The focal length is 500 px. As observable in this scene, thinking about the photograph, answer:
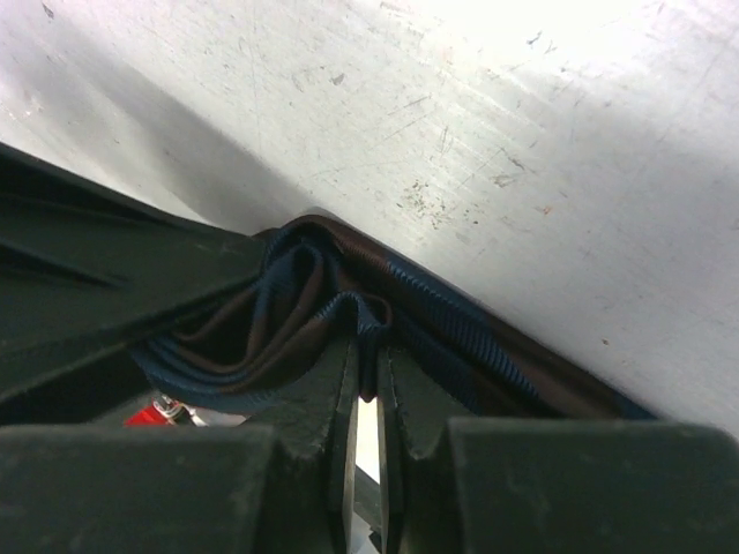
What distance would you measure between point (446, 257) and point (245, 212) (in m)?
0.080

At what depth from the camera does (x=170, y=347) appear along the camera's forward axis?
13.6cm

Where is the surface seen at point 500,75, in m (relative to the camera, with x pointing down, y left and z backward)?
(-0.030, -0.019, -0.073)

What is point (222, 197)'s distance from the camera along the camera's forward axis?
0.549ft

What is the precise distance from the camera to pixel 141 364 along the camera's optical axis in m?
0.135

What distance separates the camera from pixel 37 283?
0.122 metres

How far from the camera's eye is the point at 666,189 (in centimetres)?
6.8

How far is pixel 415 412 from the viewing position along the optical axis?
0.083m

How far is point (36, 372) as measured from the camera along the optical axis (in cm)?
11.2

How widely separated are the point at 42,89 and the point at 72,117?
0.018 metres

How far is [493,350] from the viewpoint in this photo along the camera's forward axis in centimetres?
11.4

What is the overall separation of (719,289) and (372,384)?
82mm

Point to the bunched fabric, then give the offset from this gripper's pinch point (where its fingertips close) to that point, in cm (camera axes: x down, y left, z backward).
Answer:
[285, 312], offset (-0.8, 2.2, 1.3)

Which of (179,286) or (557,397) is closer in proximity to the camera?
(557,397)

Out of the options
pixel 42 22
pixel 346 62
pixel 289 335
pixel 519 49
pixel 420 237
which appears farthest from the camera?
pixel 42 22

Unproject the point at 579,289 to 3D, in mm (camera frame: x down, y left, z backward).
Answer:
(2, -39, -92)

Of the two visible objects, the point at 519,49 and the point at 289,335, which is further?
the point at 289,335

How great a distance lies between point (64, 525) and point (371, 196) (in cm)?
9.3
